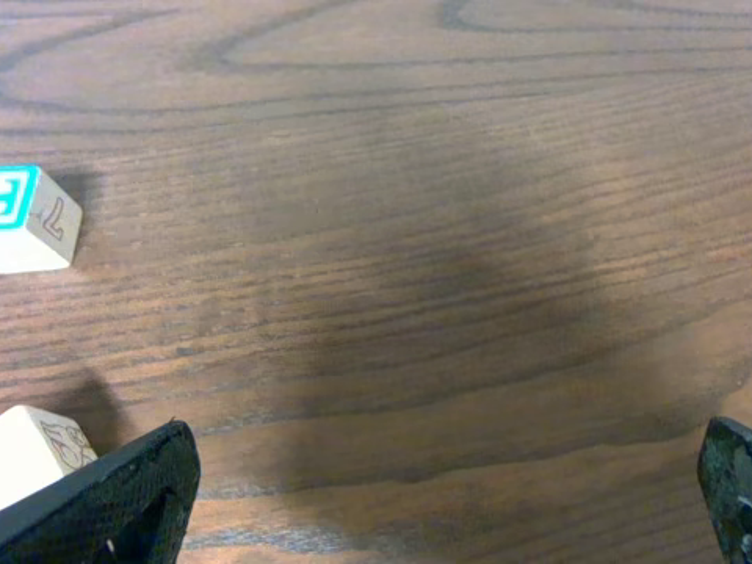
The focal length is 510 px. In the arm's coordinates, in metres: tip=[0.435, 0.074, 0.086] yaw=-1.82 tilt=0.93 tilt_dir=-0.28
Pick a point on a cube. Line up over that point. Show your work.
Cube: pixel (10, 212)
Where the gripper would land: (427, 509)
Gap right in the picture ~ -0.154 m
Gap up in the picture ~ 0.094 m
Picture right, in the arm's axes = (cos(yaw), sin(yaw)) = (cos(-1.82), sin(-1.82)) = (-0.247, -0.969)
Picture up, in the arm's axes = (-sin(yaw), cos(yaw)) = (0.969, -0.247)
Move = gap right * picture right + gap up * picture up = -0.154 * (-0.247, -0.969) + 0.094 * (0.969, -0.247) = (0.129, 0.126) m
New position = tip + move = (0.435, 0.074) + (0.129, 0.126) = (0.564, 0.200) m
Distance to move = sqrt(0.129**2 + 0.126**2) = 0.180 m
Lined up to begin with (within 0.02 m)? 0.180 >= 0.02, so no
